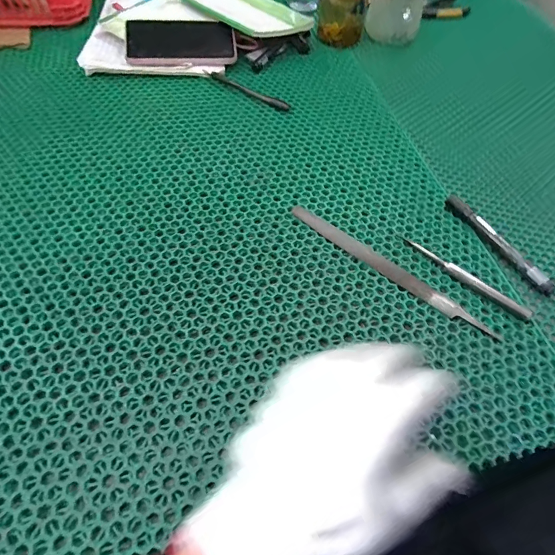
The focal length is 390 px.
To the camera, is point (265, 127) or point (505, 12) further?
point (505, 12)

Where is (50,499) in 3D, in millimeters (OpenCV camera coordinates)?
(-159, 155, 270)

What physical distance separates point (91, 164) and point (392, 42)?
553mm

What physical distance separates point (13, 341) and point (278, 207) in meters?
0.29

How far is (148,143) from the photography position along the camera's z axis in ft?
1.62

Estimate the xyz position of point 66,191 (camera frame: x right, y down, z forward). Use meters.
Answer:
(-0.240, -0.098, 0.439)

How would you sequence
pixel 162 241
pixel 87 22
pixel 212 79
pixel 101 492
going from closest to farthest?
pixel 101 492
pixel 162 241
pixel 212 79
pixel 87 22

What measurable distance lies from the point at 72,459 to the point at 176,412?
0.259 ft

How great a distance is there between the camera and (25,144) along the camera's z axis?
0.48 meters

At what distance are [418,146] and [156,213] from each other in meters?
0.36

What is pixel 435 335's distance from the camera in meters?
0.36

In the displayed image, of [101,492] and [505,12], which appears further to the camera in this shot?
[505,12]

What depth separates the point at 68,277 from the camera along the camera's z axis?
37.3 centimetres

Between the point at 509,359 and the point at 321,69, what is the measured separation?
0.51 meters

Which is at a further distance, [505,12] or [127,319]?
[505,12]

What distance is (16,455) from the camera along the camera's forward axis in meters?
0.28

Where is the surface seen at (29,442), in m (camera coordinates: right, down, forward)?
(-0.186, 0.124, 0.290)

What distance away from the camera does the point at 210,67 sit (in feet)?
1.92

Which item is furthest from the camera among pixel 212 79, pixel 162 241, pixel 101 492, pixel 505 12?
pixel 505 12

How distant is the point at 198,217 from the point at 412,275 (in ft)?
0.78

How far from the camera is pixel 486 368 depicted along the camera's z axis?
34.6 cm

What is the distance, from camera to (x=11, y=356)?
32.5 cm

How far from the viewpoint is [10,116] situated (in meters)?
0.51
